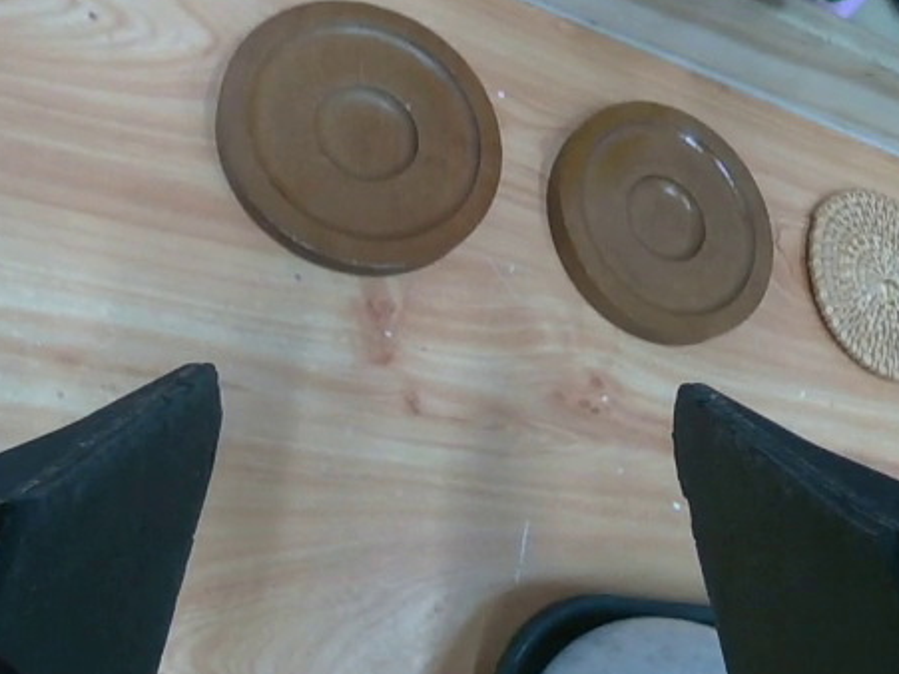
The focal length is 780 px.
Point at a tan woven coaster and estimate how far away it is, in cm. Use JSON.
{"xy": [880, 280], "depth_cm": 37.9}
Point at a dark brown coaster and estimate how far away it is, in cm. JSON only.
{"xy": [357, 124], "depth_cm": 29.5}
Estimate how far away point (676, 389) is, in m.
0.323
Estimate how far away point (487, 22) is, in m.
0.340
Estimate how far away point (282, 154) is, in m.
0.277
